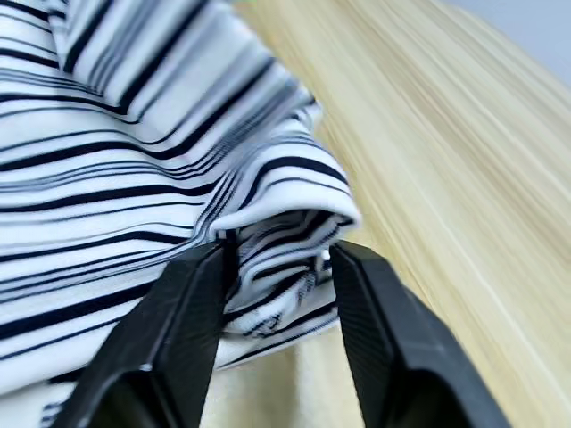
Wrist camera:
Prompt: Who's closer to the camera, the point at (407, 292) or the T-shirt at (277, 236)? Answer in a sentence.
Response: Of the two, the point at (407, 292) and the T-shirt at (277, 236), the one nearest the camera is the point at (407, 292).

Prompt: By what amount is the point at (193, 119) deeper than the point at (153, 233)? Answer in a sentence.
Response: Compared with the point at (153, 233), the point at (193, 119) is farther from the lens by 2.1 cm.

Prompt: As seen in the photo, which lies farther from the camera: the point at (222, 393) or the point at (171, 175)? Answer in a sentence.
Response: Comparing the point at (171, 175) and the point at (222, 393), the more distant object is the point at (171, 175).

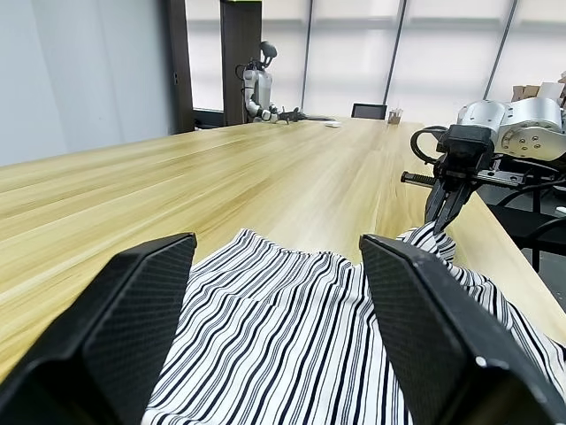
Prompt: Who's closer to the camera, the tabletop at (266, 169) or the point at (198, 225)? Answer in a sentence.
Response: Of the two, the tabletop at (266, 169) and the point at (198, 225), the one nearest the camera is the point at (198, 225).

Prompt: By what amount is the point at (250, 274) deeper than the point at (187, 359)? Answer in a sentence.
Response: Compared with the point at (187, 359), the point at (250, 274) is farther from the lens by 10.0 cm.

Prompt: As seen in the photo, which lies farther from the camera: the point at (386, 257) or the point at (514, 398)? Answer in a sentence.
Response: Comparing the point at (514, 398) and the point at (386, 257), the more distant object is the point at (386, 257).

